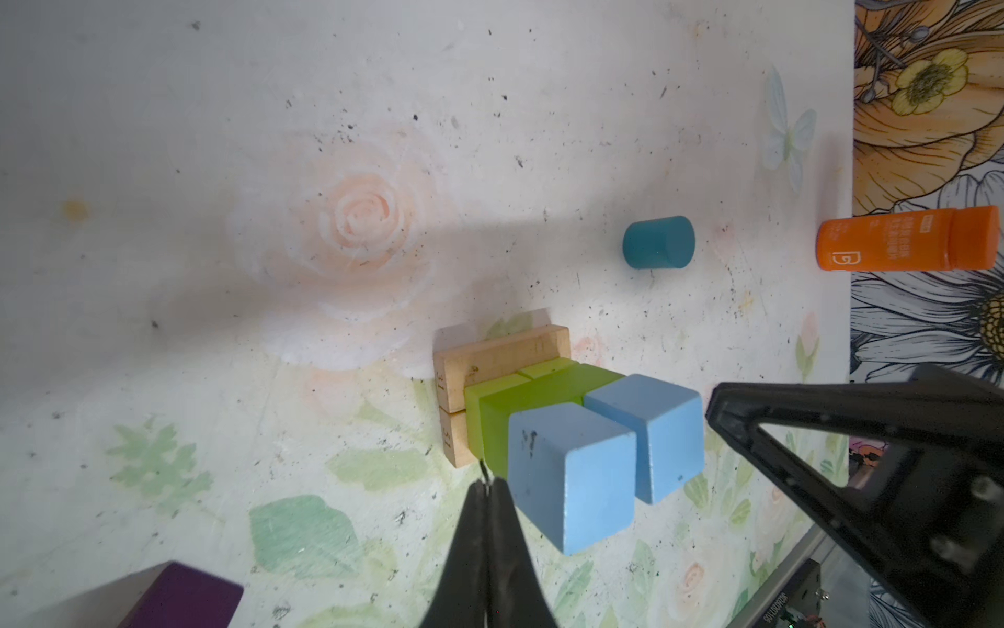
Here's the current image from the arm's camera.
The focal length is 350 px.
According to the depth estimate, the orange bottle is 322 mm from the camera.
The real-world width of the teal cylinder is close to 28 mm.
